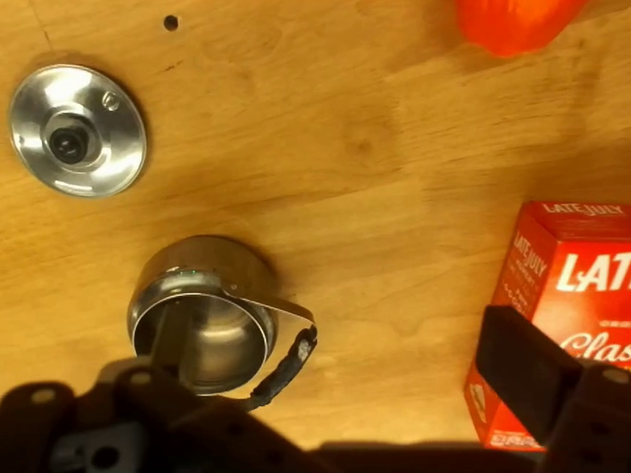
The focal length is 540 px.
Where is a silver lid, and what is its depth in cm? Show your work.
Position in the image: (76, 123)
Edge pixels: (11, 131), (145, 131)
Size in the image = 145 - 11 = 134 px
Actual size: about 9.2 cm
Depth = focal length * actual size / size in the image = 540 * 9.2 / 134 = 37.1 cm
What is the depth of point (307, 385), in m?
0.502
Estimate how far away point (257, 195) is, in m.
0.399
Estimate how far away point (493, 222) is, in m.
0.402
